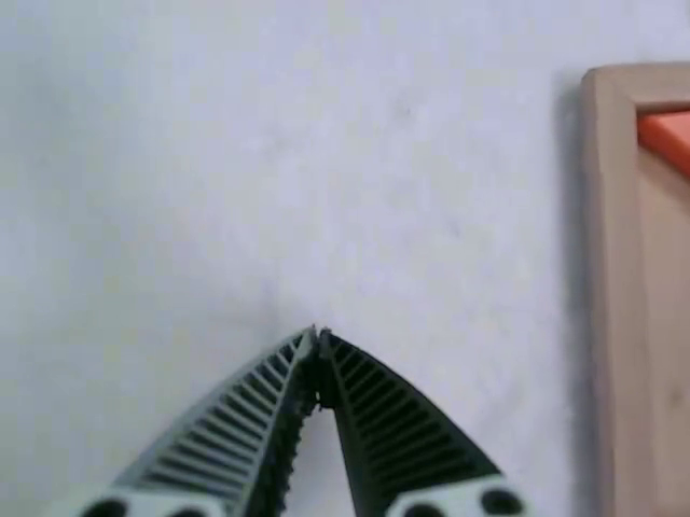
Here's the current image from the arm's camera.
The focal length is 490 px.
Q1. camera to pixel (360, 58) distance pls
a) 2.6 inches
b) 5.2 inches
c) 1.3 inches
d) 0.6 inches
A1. b

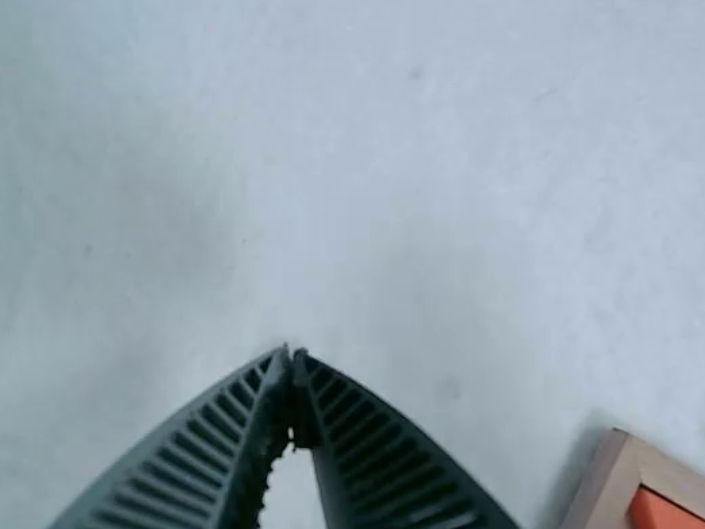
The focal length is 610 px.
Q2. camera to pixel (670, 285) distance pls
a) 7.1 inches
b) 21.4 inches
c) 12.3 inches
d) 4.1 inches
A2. a

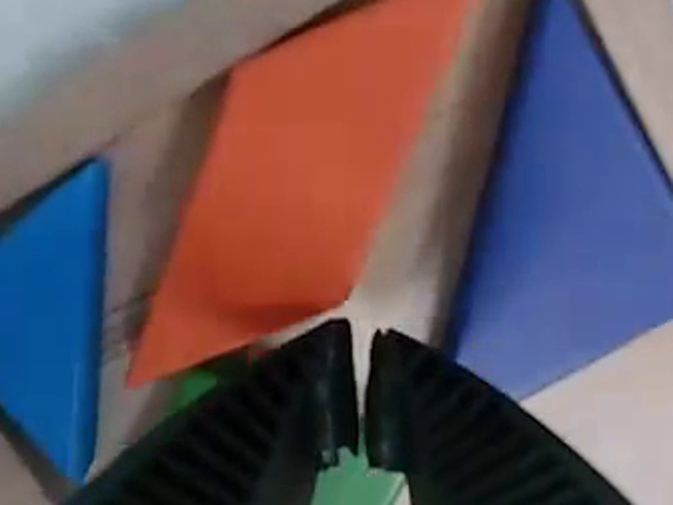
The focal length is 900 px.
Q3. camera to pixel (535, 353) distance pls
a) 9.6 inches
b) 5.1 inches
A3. b

